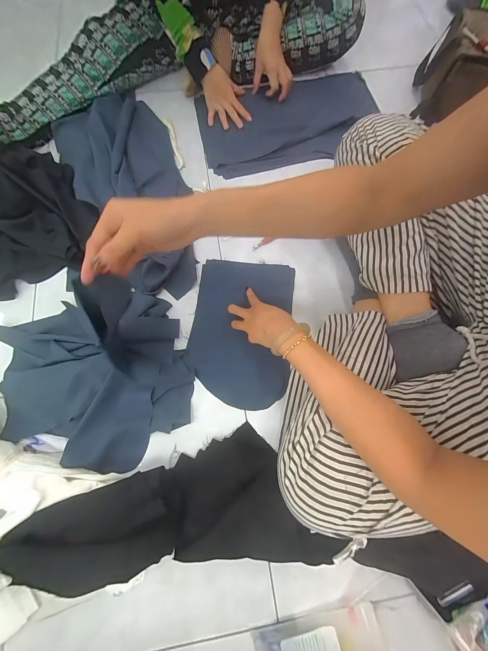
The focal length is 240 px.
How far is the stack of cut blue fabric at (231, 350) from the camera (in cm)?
48.5
